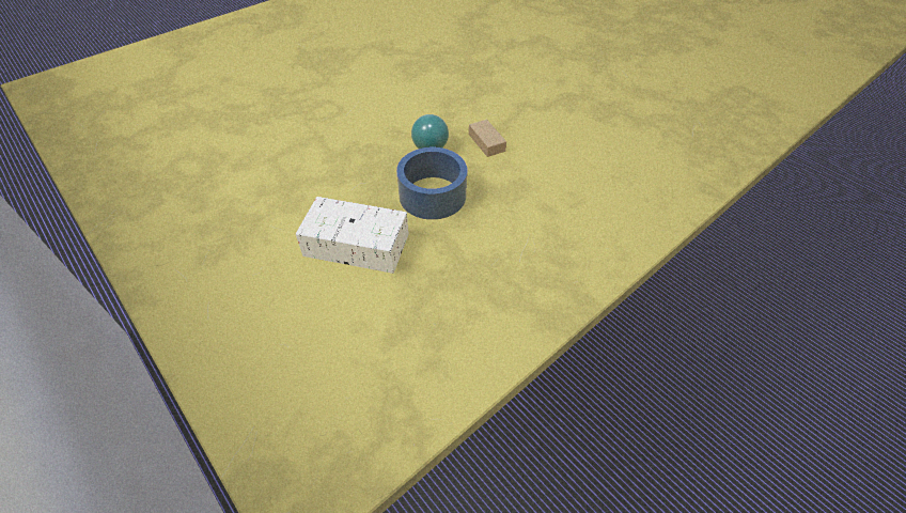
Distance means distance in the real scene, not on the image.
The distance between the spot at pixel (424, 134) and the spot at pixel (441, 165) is 6 cm.
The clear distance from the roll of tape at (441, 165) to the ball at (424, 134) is 3 cm.
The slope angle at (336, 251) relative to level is 90°.
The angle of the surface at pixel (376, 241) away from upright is 90°.
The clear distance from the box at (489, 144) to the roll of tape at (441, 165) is 7 cm.
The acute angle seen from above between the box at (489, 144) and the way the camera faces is 27°.
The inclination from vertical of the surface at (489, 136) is 90°.
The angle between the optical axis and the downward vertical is 40°.
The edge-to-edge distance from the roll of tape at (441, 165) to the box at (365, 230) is 3 cm.
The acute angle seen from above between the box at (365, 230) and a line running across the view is 13°.
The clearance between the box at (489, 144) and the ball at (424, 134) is 4 cm.
